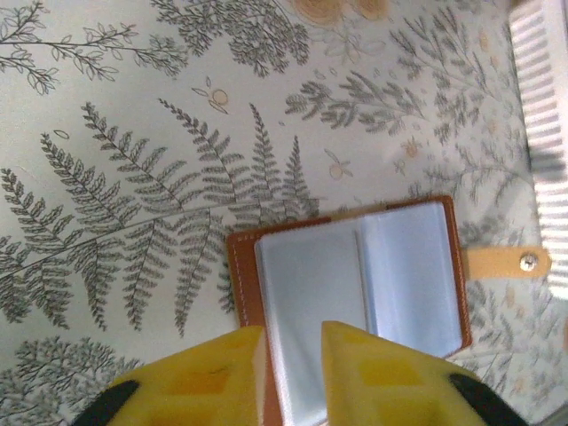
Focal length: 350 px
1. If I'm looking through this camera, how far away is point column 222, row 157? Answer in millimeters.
about 162mm
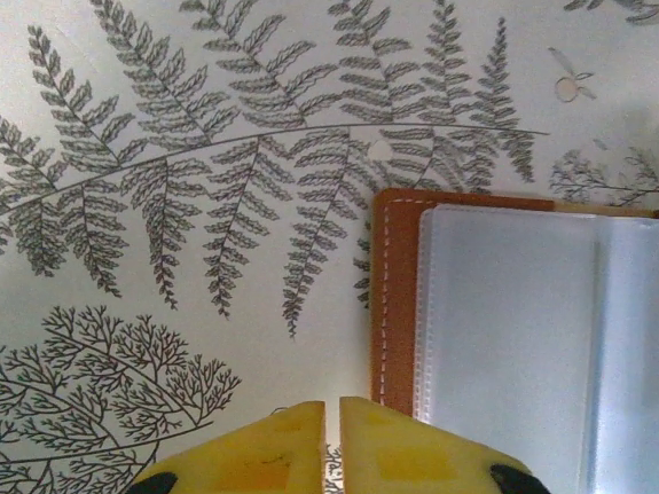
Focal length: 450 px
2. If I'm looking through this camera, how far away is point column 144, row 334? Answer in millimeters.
about 105mm
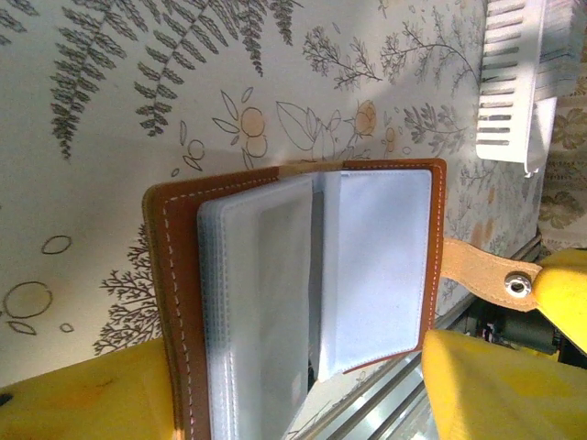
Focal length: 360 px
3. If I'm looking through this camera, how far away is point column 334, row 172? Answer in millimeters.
about 143mm
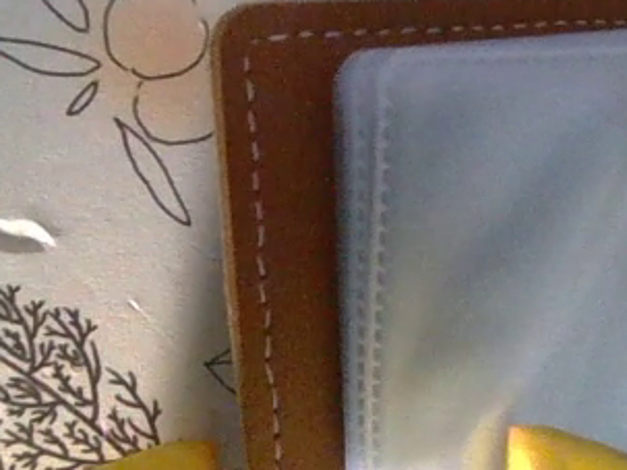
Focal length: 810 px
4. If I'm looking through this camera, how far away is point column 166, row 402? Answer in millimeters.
about 93mm
